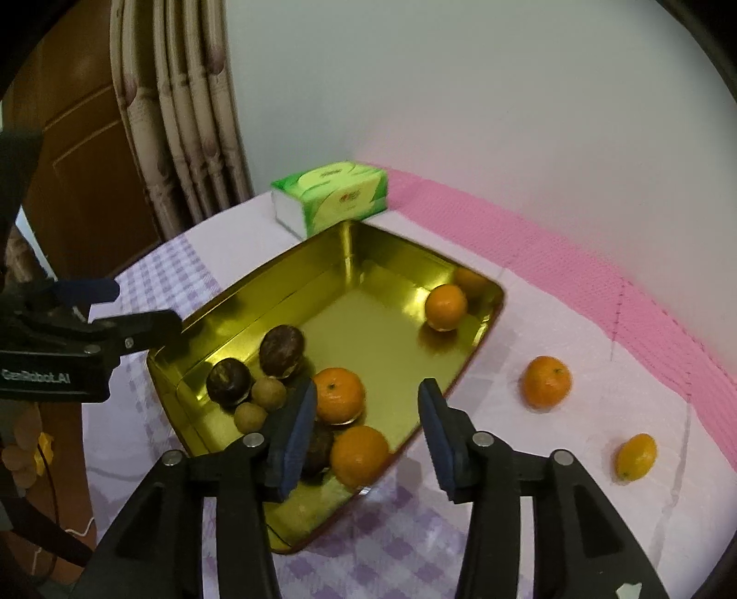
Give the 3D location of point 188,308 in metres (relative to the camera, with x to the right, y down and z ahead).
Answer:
(-0.189, -0.005, 0.260)

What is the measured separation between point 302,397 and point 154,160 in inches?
44.12

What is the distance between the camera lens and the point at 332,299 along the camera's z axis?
263mm

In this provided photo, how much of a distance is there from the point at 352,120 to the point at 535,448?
0.624 m

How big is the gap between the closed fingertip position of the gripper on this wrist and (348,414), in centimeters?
4.9

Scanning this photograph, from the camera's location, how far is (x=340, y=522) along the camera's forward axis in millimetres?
137

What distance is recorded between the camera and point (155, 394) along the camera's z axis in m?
0.193

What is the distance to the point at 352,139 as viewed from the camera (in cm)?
53.4

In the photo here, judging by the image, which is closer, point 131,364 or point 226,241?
point 131,364

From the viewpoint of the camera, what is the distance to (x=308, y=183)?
31.6cm

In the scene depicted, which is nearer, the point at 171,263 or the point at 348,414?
the point at 348,414

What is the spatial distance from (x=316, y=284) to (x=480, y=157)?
0.323 meters

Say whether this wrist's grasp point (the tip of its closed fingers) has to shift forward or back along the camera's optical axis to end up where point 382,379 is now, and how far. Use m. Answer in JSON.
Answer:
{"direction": "forward", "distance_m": 0.077}

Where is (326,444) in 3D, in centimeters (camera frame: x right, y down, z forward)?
(-2.4, 7.8, 15.4)

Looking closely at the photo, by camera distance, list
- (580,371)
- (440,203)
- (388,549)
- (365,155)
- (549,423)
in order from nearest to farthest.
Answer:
(388,549), (549,423), (580,371), (440,203), (365,155)

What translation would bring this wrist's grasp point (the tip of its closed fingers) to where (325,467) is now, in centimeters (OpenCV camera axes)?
(-2.5, 5.4, 1.9)

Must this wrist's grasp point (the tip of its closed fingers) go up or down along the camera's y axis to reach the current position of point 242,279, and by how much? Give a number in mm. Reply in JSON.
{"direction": "up", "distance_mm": 63}

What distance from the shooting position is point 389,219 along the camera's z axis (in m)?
0.364

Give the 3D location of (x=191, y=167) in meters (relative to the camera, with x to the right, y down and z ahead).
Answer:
(-0.655, -0.547, 0.815)

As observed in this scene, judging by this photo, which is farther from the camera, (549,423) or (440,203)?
(440,203)

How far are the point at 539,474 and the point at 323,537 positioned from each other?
13.4 cm

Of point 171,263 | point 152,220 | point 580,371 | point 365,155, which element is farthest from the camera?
point 152,220

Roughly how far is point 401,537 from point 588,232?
1.369 feet

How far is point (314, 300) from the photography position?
263mm

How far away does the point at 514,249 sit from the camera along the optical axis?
319 millimetres

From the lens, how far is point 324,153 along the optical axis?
62.1cm

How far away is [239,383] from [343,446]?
9.2 centimetres
